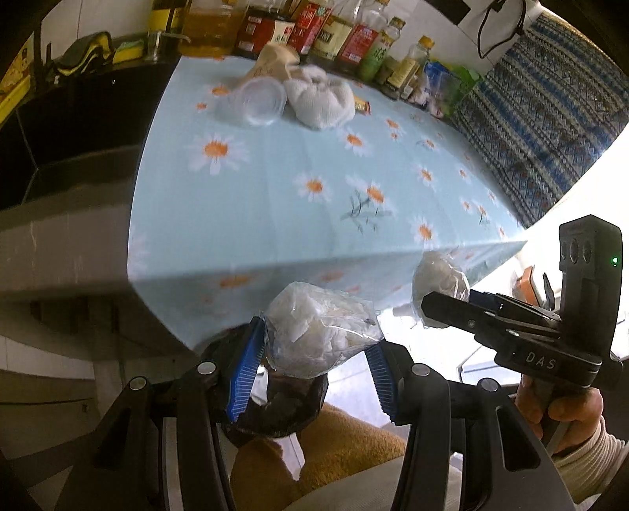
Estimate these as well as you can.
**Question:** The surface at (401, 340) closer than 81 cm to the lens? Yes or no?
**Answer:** no

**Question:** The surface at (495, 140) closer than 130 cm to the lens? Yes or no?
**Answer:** yes

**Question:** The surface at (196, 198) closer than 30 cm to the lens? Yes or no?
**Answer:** yes

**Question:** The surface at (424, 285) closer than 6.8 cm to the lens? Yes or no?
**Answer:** no

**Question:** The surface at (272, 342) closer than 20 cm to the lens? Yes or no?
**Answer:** yes

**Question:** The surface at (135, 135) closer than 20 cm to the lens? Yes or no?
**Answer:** no

